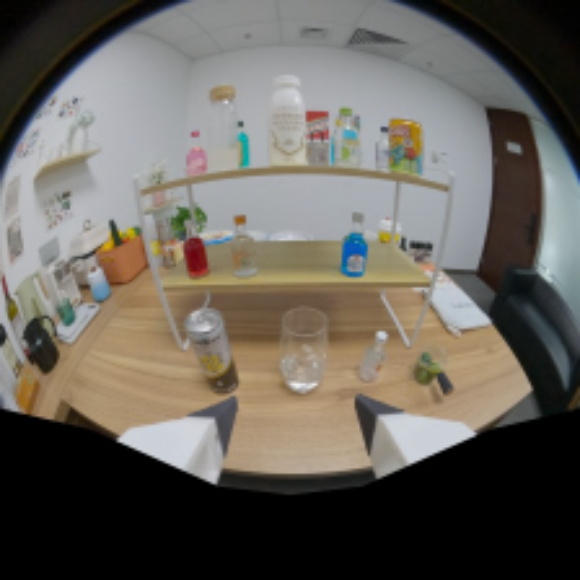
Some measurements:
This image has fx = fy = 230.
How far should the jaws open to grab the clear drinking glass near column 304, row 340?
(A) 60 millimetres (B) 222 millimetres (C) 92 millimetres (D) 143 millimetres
(A) 60 millimetres
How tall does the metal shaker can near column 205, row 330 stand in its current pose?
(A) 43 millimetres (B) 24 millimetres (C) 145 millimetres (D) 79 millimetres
(C) 145 millimetres
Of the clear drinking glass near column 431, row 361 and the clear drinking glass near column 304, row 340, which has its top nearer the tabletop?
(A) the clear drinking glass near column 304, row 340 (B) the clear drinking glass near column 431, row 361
(B) the clear drinking glass near column 431, row 361
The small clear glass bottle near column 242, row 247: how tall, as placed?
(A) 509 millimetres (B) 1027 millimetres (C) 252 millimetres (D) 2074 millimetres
(C) 252 millimetres
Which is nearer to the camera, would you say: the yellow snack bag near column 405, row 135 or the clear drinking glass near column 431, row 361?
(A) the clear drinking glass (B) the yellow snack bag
(B) the yellow snack bag
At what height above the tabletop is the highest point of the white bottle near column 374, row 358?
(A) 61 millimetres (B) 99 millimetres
(B) 99 millimetres
